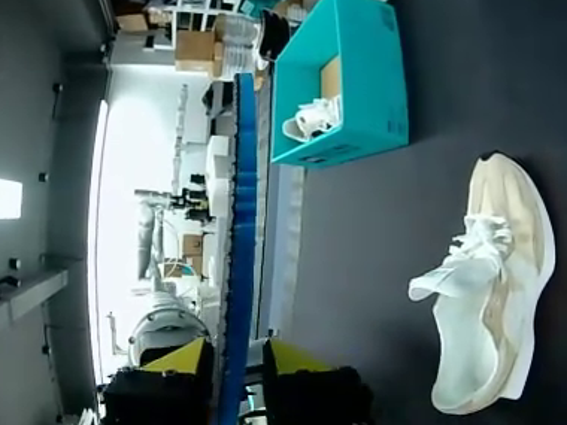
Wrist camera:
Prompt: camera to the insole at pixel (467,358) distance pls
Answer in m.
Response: around 0.260 m

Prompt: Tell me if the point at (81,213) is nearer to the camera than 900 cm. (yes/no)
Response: yes

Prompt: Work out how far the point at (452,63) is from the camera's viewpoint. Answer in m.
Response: around 0.393 m

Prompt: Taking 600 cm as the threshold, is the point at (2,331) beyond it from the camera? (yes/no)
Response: no

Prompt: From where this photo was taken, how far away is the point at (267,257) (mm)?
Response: around 1315 mm

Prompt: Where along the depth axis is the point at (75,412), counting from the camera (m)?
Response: around 3.884 m

